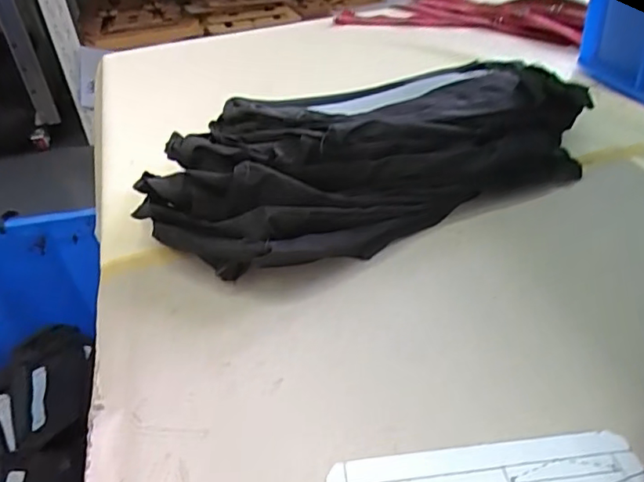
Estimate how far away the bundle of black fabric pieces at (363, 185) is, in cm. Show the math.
Endpoints: (134, 183), (591, 108)
Actual size ≈ 30.6 cm
Apparent size = sqrt((591 - 134)^2 + (183 - 108)^2) = 463 px
Focal length ≈ 560 px
Distance from the camera = focal length * actual size / apparent size = 560 * 30.6 / 463 = 37.0 cm
